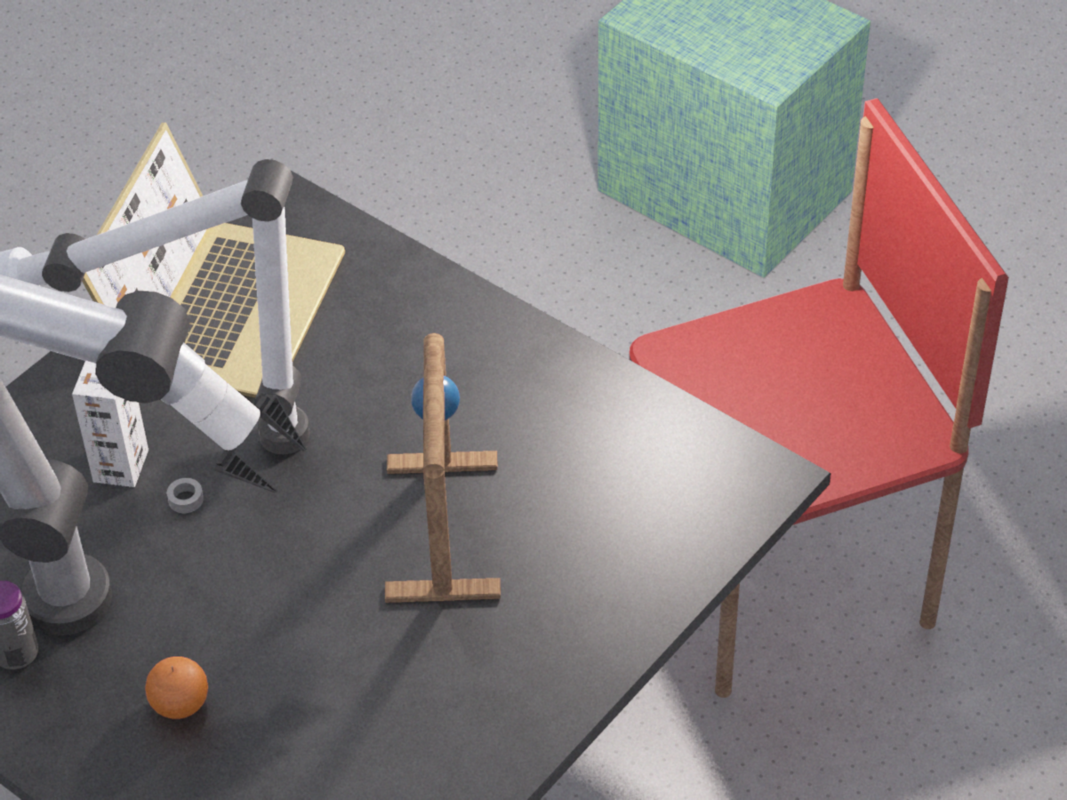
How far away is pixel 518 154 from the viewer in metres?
4.87

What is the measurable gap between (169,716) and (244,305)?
0.77 m

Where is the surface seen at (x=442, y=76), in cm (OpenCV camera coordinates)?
(-19.2, -68.1, 503.9)

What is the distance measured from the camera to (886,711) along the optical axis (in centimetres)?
395.0

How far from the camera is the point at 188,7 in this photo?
5208 mm

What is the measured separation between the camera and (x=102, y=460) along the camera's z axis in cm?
342.9

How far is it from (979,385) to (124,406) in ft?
4.16

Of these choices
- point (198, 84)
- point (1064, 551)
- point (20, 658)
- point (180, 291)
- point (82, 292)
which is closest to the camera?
point (20, 658)

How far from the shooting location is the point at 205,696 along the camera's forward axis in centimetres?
317.7

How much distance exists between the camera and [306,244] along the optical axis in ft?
12.39

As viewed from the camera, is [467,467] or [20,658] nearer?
[20,658]

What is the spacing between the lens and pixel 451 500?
3.44 metres

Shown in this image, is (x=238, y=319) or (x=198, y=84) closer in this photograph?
(x=238, y=319)

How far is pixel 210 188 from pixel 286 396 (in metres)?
1.50

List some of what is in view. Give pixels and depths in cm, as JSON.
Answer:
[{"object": "box", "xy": [109, 431], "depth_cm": 337.7}]

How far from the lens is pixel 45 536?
10.291 ft

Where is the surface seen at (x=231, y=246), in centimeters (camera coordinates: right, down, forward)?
(-47.7, -24.2, 377.5)

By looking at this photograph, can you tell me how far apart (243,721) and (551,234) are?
5.762 feet
